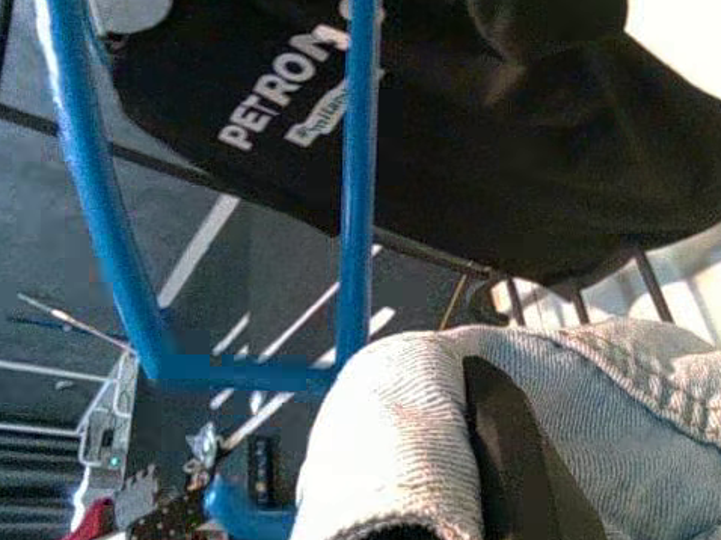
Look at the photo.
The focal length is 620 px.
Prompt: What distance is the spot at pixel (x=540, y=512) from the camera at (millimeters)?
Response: About 61 millimeters.

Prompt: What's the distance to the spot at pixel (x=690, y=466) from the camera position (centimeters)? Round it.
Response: That's 11 centimeters.

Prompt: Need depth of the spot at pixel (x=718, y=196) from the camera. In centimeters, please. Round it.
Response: Close to 71 centimeters.

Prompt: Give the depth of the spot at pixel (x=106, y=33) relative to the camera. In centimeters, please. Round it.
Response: Depth: 59 centimeters.

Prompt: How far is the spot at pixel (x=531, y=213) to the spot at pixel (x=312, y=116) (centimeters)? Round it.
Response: About 29 centimeters, straight-line.

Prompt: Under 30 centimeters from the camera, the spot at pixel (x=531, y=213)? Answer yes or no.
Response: no

